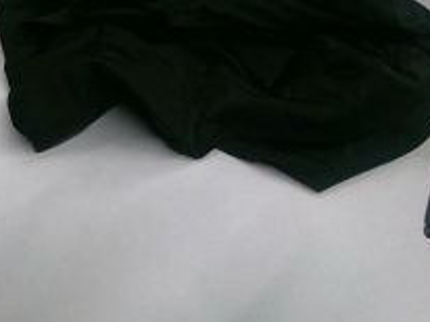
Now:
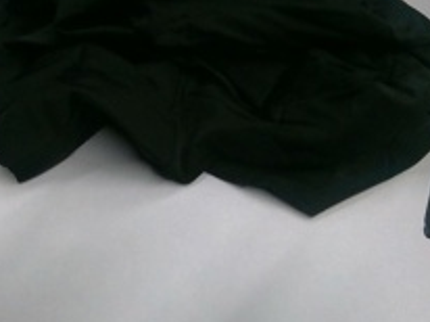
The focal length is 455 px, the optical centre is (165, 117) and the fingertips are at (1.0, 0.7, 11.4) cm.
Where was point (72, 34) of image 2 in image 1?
[88, 15]
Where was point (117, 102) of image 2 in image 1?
[135, 74]
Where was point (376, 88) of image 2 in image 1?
[382, 70]
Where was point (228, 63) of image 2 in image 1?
[239, 46]
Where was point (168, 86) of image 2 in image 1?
[180, 67]
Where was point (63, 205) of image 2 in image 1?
[79, 176]
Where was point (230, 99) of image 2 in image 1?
[241, 79]
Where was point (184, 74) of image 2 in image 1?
[196, 56]
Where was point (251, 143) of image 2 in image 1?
[261, 120]
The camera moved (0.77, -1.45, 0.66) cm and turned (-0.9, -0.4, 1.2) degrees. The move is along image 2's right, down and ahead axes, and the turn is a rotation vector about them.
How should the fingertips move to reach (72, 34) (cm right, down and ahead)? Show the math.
Match in image 1: (88, 15)
Lens distortion: small
Without the rotation = (88, 15) rotated by (0.9, 0.4, -1.2) degrees = (89, 9)
Shift in y = 9 - 34 = -25 px
Pixels from centre = 9 - 117 = -108 px
Depth = (focal length * move down - pixels from centre * move ahead) / shift = (455 * (-1.45) - (-108) * 0.66) / (-25) = (-659.75 - (-71.28)) / (-25) = -588.47 / (-25) = 23.5 cm
Right of the camera = (x - centre x) * depth / focal length = (72 - 165) * 23.5 / 455 = -4.8 cm
Down from the camera = (y - centre y) * depth / focal length = (34 - 117) * 23.5 / 455 = -4.3 cm
From the fingertips = (right, down, depth) - fingertips = (-4.8, -4.3, 23.5) - (1.0, 0.7, 11.4) = (-5.8, -5.0, 12.1) cm
Is that point where the fingertips would close? no
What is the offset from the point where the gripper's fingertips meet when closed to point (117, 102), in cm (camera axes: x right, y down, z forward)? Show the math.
Match in image 1: (135, 74)
Lens distortion: small
Without the rotation = (135, 74) rotated by (0.9, 0.4, -1.2) degrees = (137, 67)
Shift in y = 67 - 102 = -35 px
Pixels from centre = 67 - 117 = -50 px
Depth = (focal length * move down - pixels from centre * move ahead) / shift = (455 * (-1.45) - (-50) * 0.66) / (-35) = (-659.75 - (-33)) / (-35) = -626.75 / (-35) = 17.9 cm
Right of the camera = (x - centre x) * depth / focal length = (117 - 165) * 17.9 / 455 = -1.9 cm
Down from the camera = (y - centre y) * depth / focal length = (102 - 117) * 17.9 / 455 = -0.6 cm
From the fingertips = (right, down, depth) - fingertips = (-1.9, -0.6, 17.9) - (1.0, 0.7, 11.4) = (-2.9, -1.3, 6.5) cm
Is that point where the fingertips would close? no
